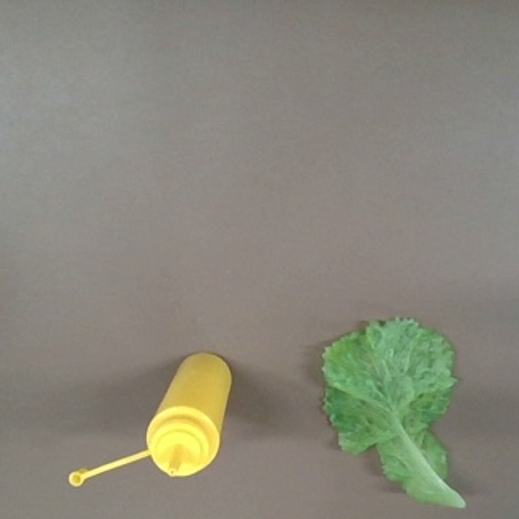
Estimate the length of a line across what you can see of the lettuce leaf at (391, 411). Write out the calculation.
Actual size ≈ 13.6 cm
Edge pixels: (385, 323), (396, 482)
Apparent size = sqrt((396 - 385)^2 + (482 - 323)^2) = 159 px
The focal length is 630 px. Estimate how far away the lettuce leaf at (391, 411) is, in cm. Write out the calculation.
Distance = focal length * actual size / apparent size = 630 * 13.6 / 159 = 53.9 cm
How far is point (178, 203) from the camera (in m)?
0.50
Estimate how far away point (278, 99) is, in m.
0.48
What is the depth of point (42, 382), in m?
0.55
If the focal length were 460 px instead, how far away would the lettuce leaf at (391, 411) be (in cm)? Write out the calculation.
Distance = focal length * actual size / apparent size = 460 * 13.6 / 159 = 39.3 cm
